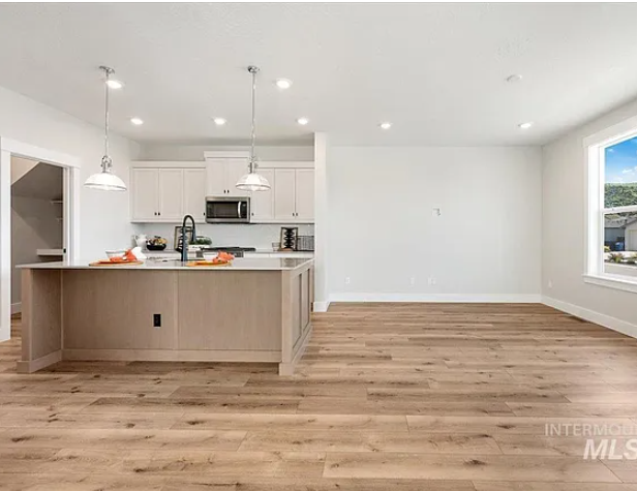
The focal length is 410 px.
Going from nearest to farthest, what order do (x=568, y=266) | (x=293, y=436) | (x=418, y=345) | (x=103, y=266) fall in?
(x=293, y=436) < (x=103, y=266) < (x=418, y=345) < (x=568, y=266)

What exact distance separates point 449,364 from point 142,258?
2.87 metres

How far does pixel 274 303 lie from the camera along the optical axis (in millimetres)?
3467

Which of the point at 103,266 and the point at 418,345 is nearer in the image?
the point at 103,266

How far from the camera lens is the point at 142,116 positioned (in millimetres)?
5172

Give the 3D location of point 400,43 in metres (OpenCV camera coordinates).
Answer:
(0.64, -1.57, 3.17)

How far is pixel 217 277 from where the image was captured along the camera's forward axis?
348cm

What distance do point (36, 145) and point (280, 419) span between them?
14.0 ft

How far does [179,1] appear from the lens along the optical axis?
103 inches

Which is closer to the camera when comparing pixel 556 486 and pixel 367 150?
pixel 556 486

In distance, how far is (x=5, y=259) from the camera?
4.25 meters

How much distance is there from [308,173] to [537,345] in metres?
3.91

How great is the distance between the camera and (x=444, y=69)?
3.65m

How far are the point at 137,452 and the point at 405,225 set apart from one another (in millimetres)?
5567

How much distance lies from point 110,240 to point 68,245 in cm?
81

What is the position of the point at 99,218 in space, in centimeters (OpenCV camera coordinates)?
(-309, -38, 575)

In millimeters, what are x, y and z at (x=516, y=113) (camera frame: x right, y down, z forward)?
(2398, -1603, 4926)

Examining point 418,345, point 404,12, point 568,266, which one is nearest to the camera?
point 404,12

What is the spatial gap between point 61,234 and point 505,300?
7450 millimetres

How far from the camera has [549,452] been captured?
2.04m

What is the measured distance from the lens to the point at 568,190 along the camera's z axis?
588cm

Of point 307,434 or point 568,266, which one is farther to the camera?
point 568,266

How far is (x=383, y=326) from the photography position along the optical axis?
4965mm
